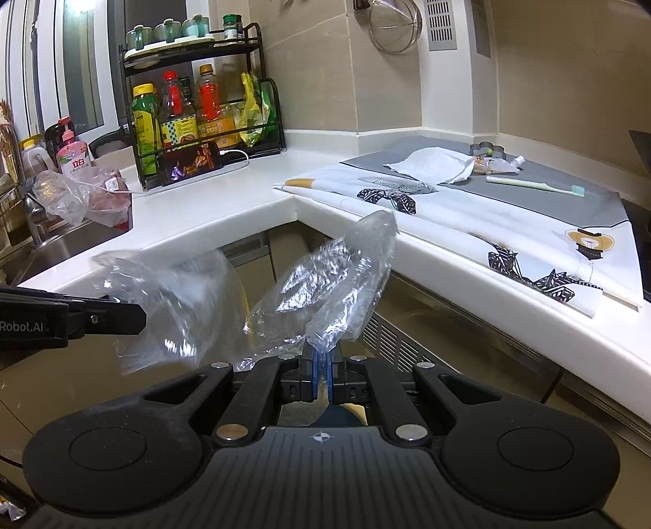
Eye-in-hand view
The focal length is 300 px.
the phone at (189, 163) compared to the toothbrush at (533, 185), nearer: The toothbrush
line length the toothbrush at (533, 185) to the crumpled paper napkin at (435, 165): 0.176 m
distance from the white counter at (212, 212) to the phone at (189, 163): 0.366 m
